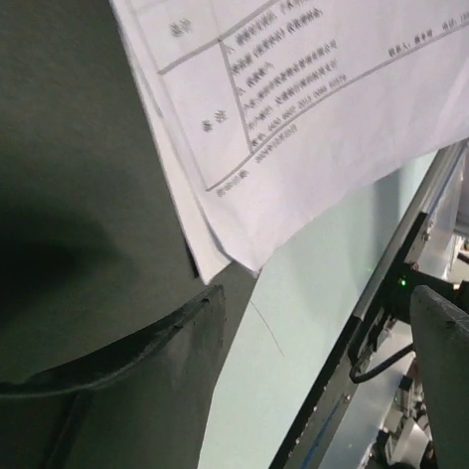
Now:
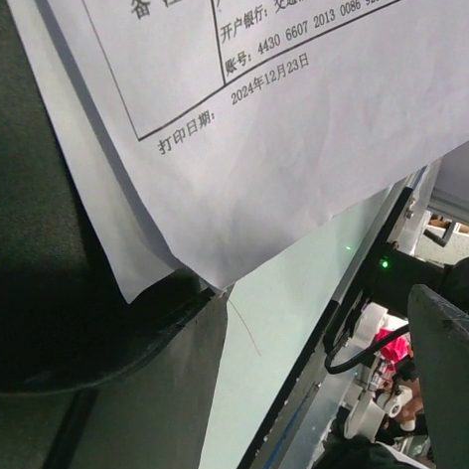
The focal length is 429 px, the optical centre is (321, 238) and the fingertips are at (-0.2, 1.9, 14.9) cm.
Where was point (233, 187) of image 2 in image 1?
[257, 209]
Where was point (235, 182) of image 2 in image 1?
[258, 207]
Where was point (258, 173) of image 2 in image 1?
[269, 201]
